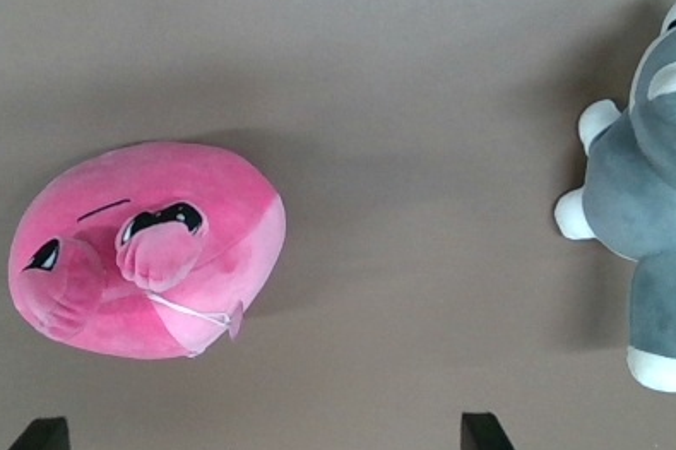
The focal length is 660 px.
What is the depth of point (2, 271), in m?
0.54
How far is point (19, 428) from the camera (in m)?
0.58
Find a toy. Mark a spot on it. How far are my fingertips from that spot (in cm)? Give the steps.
Where the fingertips would meet: at (266, 426), depth ≈ 16.4 cm
Toy: at (144, 250), depth ≈ 33.9 cm
Forward = object depth - fingertip depth = 33.9 - 16.4 = 17.5 cm
Right of the fingertips ≈ -7.4 cm
Down from the fingertips ≈ -2.7 cm
Distance = √(forward² + right² + down²) = √(17.5² + (-7.4)² + (-2.7)²) = 19.2 cm
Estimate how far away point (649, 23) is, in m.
0.50
